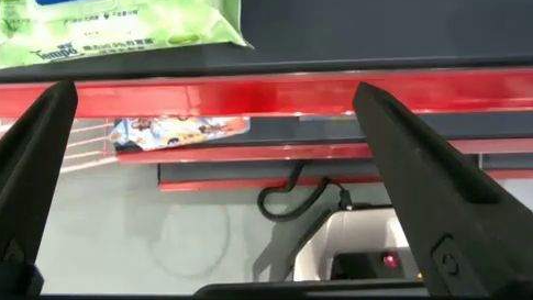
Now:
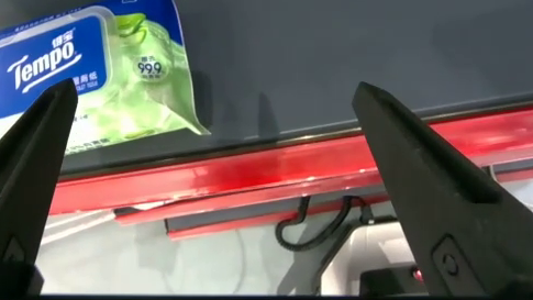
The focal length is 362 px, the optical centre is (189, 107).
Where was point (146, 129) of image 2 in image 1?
[192, 33]
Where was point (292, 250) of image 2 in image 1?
[272, 220]
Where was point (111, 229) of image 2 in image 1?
[103, 173]
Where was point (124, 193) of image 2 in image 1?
[152, 104]
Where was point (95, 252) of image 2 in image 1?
[82, 195]
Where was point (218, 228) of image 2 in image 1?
[207, 186]
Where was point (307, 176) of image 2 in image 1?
[330, 111]
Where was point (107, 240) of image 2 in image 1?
[95, 185]
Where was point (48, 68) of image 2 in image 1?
out of view
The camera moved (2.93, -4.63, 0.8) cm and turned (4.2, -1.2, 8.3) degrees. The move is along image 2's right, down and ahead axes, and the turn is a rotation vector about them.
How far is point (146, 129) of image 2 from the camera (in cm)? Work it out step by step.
In image 1: (192, 33)
Lens distortion: small
Without the rotation = (192, 33) rotated by (-4.2, 1.2, -8.3) degrees = (191, 60)
Disparity in y = 60 - 129 = -69 px
Pixels from centre = 60 - 107 = -47 px
Depth = (focal length × move down - pixels from centre × move ahead) / disparity = (362 × (-4.63) - (-47) × 0.8) / (-69) = (-1676.06 - (-37.6)) / (-69) = -1638.46 / (-69) = 23.7 cm
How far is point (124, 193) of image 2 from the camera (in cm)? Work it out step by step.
In image 1: (152, 104)
Lens distortion: small
Without the rotation = (152, 104) rotated by (-4.2, 1.2, -8.3) degrees = (161, 135)
Disparity in y = 135 - 193 = -58 px
Pixels from centre = 135 - 107 = 28 px
Depth = (focal length × move down - pixels from centre × move ahead) / disparity = (362 × (-4.63) - 28 × 0.8) / (-58) = (-1676.06 - 22.4) / (-58) = -1698.46 / (-58) = 29.3 cm
